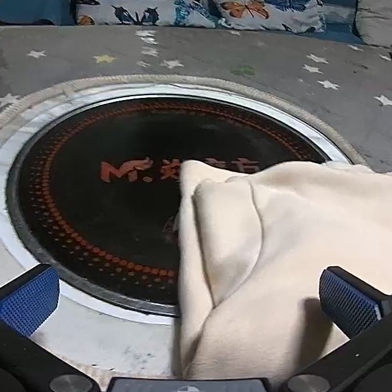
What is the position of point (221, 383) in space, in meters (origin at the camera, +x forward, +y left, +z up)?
(0.064, -0.004, -0.032)

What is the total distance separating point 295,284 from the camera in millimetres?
167

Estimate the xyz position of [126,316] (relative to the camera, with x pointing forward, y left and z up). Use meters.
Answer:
(0.184, 0.032, -0.057)

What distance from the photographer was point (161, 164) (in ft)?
0.938

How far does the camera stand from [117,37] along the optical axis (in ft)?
1.595

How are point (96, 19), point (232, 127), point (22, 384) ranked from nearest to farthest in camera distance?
1. point (22, 384)
2. point (232, 127)
3. point (96, 19)

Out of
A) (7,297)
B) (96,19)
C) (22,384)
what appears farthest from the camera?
(96,19)

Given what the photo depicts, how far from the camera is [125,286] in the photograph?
0.653ft

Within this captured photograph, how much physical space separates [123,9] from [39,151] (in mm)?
1485

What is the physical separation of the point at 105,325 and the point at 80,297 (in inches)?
0.81

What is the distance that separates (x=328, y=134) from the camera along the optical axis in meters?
0.345

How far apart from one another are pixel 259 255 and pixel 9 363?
0.143 meters

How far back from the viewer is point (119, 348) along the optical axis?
169mm

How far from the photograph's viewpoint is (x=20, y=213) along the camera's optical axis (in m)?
0.230

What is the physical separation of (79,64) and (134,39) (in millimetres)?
109

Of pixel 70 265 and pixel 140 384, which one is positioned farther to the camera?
pixel 70 265

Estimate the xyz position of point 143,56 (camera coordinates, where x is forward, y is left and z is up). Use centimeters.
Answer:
(43.8, 6.0, 15.7)

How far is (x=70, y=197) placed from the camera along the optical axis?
247 mm

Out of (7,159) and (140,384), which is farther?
(7,159)

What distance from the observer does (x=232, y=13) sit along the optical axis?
1.765m

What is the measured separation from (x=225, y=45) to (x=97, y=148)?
28.6 cm

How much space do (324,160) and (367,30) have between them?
6.737 feet

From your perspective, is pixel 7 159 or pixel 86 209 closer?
pixel 86 209
